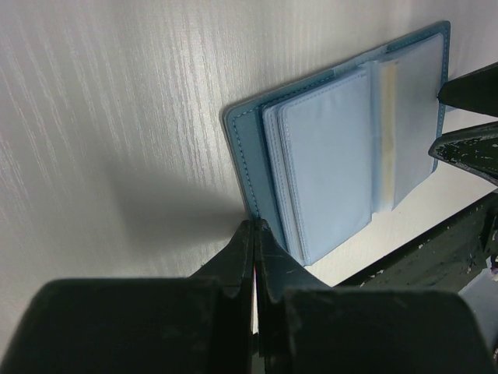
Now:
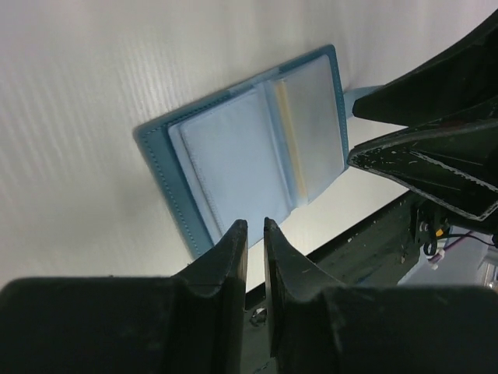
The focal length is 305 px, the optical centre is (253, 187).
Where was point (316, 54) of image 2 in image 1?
[430, 32]
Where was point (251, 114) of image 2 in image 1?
[353, 101]
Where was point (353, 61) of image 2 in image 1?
[467, 42]
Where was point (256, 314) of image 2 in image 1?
hidden
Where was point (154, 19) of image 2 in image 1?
out of view
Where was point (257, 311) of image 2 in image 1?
hidden
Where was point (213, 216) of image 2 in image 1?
[295, 218]
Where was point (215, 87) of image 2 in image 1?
[318, 64]
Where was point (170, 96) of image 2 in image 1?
[267, 70]
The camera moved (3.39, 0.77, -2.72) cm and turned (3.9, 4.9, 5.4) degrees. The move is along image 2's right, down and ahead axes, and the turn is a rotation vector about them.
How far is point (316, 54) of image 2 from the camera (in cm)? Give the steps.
Same point in image 1: (430, 32)
Lens distortion: small
Without the rotation = (430, 32) rotated by (-3.9, -4.9, -5.4) degrees = (379, 50)
Shift in x = 379 - 316 = 63 px
Pixels from centre = 379 - 253 = 126 px
Depth = (focal length * move right - pixels from centre * move ahead) / shift = (305 * 3.39 - 126 * (-2.72)) / 63 = (1033.95 - (-342.72)) / 63 = 1376.67 / 63 = 21.9 cm
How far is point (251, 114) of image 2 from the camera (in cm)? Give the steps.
Same point in image 1: (353, 101)
Lens distortion: small
Without the rotation = (353, 101) rotated by (-3.9, -4.9, -5.4) degrees = (316, 117)
Shift in x = 316 - 251 = 65 px
Pixels from centre = 316 - 253 = 63 px
Depth = (focal length * move right - pixels from centre * move ahead) / shift = (305 * 3.39 - 63 * (-2.72)) / 65 = (1033.95 - (-171.36)) / 65 = 1205.31 / 65 = 18.5 cm
